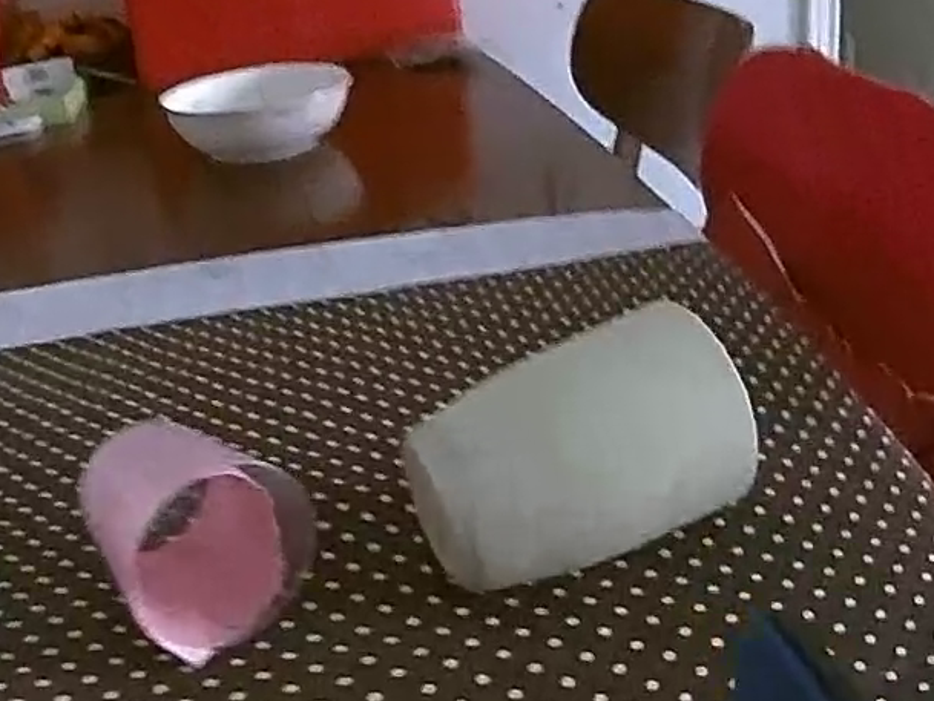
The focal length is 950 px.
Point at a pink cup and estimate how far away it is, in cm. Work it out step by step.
Pixel: (203, 543)
Edge pixels: (150, 420), (258, 635)
Size in pixels = √((258 − 150)² + (635 − 420)²) = 241 px
True size ≈ 8.5 cm
Distance = focal length × true size / size in pixels = 950 × 8.5 / 241 = 33.5 cm
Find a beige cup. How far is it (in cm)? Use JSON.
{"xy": [578, 451], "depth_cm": 29.1}
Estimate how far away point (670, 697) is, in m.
0.270
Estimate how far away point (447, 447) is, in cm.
30.0
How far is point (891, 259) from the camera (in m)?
0.539
